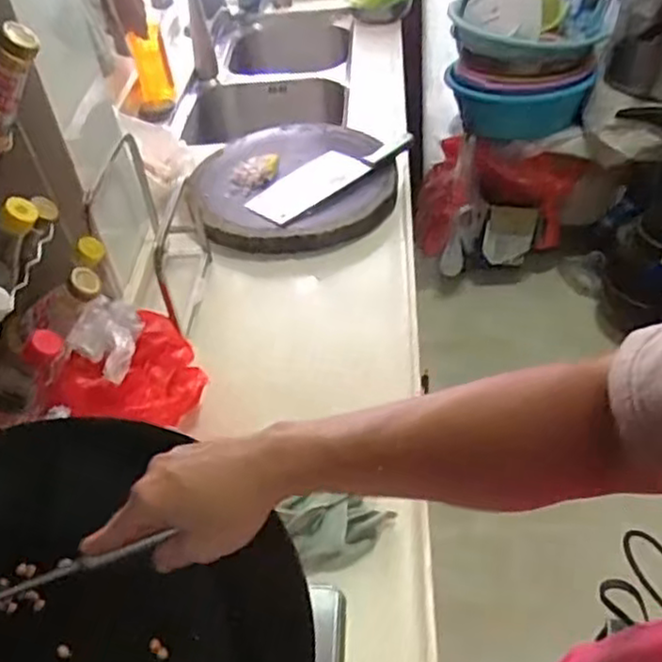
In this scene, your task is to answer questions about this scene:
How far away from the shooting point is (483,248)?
6.996 feet

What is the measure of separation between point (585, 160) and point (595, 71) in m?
0.267

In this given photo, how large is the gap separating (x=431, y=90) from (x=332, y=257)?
4.207 ft

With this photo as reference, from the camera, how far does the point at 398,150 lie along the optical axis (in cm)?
125.4

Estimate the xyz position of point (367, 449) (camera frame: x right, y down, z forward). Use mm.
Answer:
(23, 74, 444)

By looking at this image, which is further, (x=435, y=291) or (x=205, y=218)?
(x=435, y=291)

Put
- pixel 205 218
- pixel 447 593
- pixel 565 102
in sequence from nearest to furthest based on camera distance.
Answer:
pixel 205 218
pixel 447 593
pixel 565 102

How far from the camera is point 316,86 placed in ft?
5.849

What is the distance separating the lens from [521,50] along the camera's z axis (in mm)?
1747

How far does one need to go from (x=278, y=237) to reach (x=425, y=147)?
1.462 m

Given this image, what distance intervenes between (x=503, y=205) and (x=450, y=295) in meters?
0.323

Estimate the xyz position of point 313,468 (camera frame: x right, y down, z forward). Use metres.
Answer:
(-0.011, 0.087, 0.444)

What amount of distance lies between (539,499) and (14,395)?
0.587m

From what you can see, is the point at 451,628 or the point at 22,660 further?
the point at 451,628

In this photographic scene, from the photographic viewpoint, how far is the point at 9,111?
733 mm

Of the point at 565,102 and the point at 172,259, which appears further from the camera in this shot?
the point at 565,102

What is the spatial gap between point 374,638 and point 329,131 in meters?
0.968

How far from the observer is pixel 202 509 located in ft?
1.456

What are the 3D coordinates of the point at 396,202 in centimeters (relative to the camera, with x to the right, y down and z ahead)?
(10.5, -20.7, 113.5)

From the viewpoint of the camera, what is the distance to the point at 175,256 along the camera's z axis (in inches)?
44.87

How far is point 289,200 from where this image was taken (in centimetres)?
116.6

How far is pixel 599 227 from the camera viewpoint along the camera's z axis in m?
2.132

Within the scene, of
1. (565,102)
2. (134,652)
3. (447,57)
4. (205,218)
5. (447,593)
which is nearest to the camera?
(134,652)
